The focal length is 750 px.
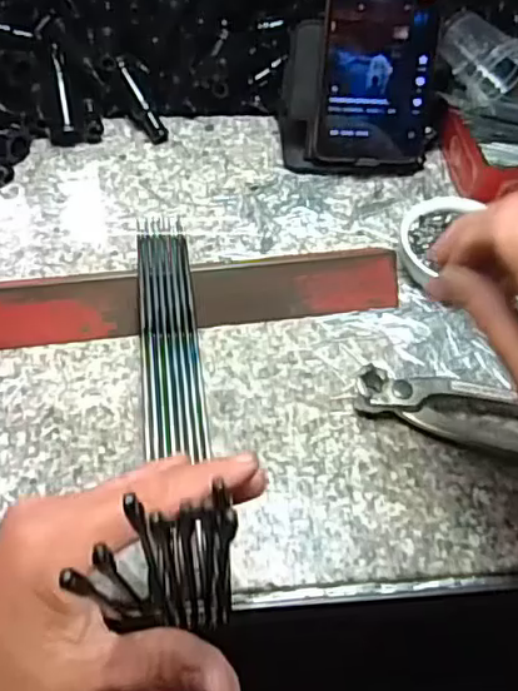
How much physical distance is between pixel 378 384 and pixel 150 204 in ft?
0.672

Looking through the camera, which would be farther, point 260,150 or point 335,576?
point 260,150

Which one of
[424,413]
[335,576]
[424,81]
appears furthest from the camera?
[424,81]

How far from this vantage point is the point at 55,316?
0.442 m

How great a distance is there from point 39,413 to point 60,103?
0.242m

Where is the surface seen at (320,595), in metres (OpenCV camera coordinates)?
(0.030, 0.117, 0.376)

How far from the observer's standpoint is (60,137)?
1.745 ft

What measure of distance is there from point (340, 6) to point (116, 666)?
0.401m

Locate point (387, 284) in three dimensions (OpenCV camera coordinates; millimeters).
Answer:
(81, -40, 470)

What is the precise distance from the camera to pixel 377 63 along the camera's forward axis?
0.488 metres

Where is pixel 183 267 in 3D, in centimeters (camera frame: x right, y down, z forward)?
(-4.5, -4.8, 43.9)

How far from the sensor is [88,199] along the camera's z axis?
1.680 feet

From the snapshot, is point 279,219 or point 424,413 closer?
point 424,413

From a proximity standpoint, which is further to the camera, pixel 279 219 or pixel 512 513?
pixel 279 219

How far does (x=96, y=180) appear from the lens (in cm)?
52.4

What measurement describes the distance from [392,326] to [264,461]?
121 millimetres

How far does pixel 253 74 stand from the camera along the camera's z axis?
1.829ft

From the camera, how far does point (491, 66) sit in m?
0.515

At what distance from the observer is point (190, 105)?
55.7 centimetres

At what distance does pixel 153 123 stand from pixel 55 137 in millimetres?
72

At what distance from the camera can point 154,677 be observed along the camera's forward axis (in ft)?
0.778

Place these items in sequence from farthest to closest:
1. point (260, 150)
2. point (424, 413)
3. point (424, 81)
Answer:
point (260, 150) > point (424, 81) > point (424, 413)

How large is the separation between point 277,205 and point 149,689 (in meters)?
0.347
